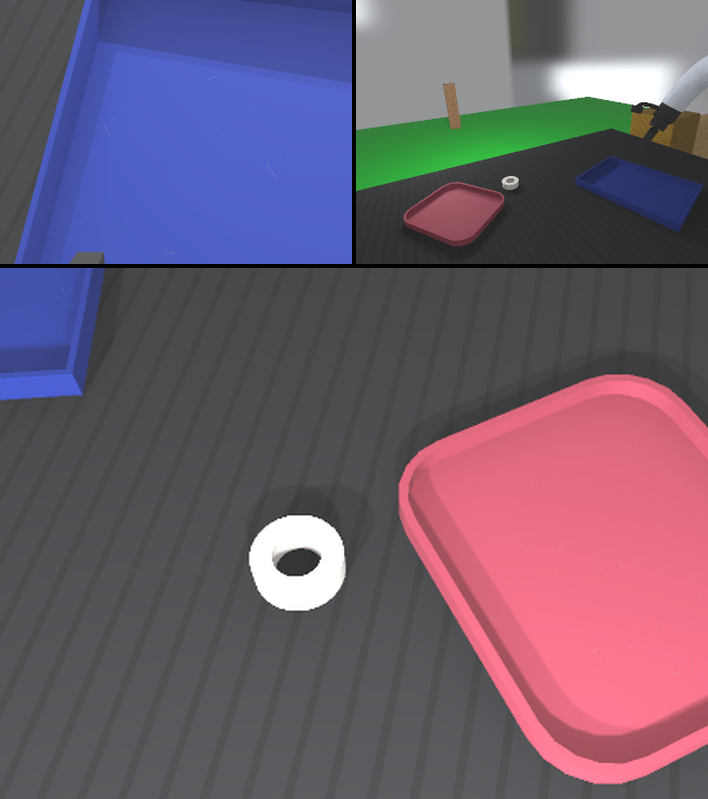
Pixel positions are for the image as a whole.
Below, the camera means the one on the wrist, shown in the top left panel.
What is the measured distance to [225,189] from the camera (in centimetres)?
24.0

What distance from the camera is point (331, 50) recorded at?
229mm

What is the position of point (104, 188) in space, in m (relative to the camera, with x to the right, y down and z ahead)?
(-0.051, 0.040, 0.269)

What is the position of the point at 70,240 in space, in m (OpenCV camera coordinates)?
(-0.075, 0.077, 0.272)

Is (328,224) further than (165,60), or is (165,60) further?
(165,60)

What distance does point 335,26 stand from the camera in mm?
230

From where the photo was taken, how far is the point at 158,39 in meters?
0.269

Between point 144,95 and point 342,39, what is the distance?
137 millimetres

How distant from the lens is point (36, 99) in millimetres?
301

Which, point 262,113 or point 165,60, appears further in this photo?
point 165,60

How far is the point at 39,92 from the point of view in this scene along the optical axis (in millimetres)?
301

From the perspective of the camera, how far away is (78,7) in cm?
29.9

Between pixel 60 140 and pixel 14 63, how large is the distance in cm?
9.0

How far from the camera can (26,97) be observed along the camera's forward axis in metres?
0.304

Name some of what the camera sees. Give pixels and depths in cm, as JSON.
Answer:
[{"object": "tray", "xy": [240, 135], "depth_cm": 24.1}]

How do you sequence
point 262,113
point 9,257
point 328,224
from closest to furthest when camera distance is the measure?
point 328,224 < point 262,113 < point 9,257

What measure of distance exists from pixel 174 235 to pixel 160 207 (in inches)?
0.80

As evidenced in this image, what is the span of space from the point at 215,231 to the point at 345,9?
161 millimetres
